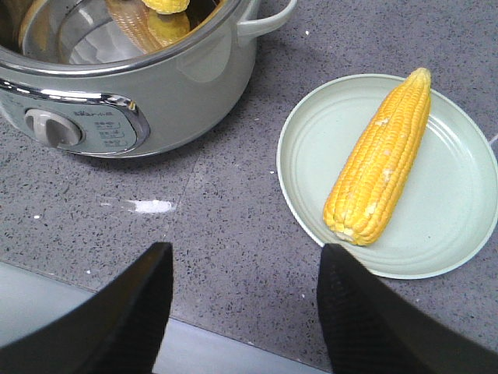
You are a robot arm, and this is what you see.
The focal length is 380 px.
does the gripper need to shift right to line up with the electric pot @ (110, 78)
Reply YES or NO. NO
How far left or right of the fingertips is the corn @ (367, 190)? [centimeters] right by 9.7 cm
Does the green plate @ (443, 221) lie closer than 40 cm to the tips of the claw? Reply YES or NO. YES
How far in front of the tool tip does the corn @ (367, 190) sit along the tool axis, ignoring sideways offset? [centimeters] 18.4 cm
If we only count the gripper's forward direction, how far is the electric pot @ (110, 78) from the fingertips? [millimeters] 158 mm
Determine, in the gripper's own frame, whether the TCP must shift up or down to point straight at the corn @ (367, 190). down
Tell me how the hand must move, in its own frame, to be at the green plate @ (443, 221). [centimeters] right by 17.5 cm, down by 9.2 cm and forward by 20.4 cm
